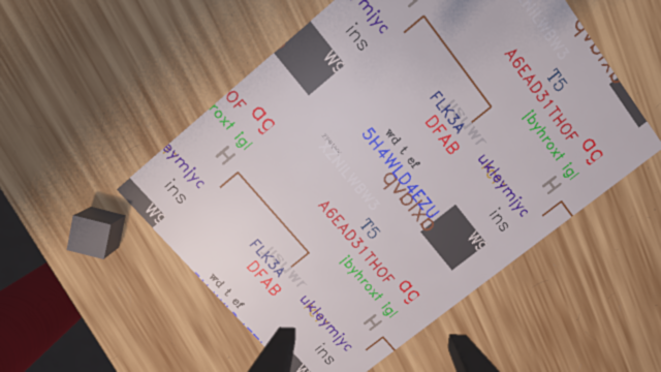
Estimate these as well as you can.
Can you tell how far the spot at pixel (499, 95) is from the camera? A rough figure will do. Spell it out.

twelve inches

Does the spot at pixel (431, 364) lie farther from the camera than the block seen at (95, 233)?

yes

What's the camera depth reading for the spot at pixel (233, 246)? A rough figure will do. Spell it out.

thirteen inches

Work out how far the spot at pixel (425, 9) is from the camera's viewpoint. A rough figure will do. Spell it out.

eleven inches

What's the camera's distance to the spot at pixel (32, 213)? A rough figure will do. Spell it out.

twelve inches

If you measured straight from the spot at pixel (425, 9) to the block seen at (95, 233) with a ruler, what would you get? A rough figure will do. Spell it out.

ten inches

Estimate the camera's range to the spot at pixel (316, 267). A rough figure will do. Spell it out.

thirteen inches

